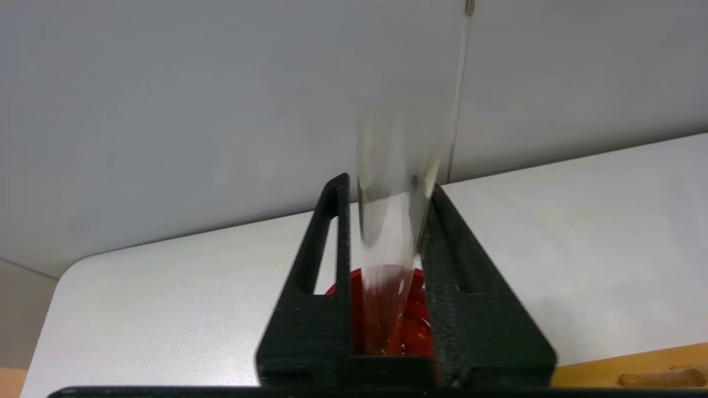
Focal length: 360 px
Q: Please compare pixel [272, 292] and pixel [618, 50] and say which is nearer to the camera.
A: pixel [618, 50]
Q: Can you tell how far pixel [296, 119] is from the camera? [cm]
A: 24
Q: Which is closer to the camera if you compare pixel [94, 97] and pixel [308, 209]?
A: pixel [94, 97]
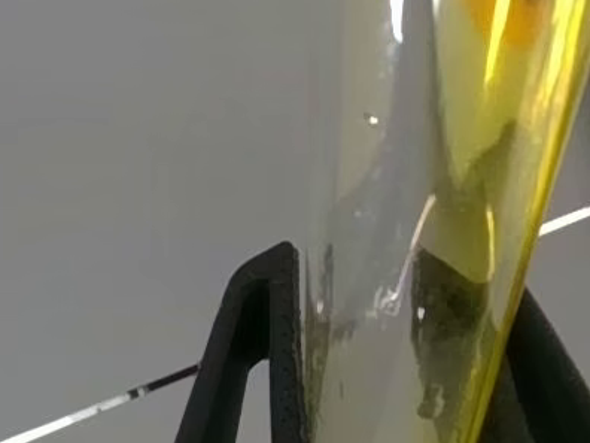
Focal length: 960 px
Q: Can you tell how far pixel [182, 41] is from the camera? [cm]
A: 39
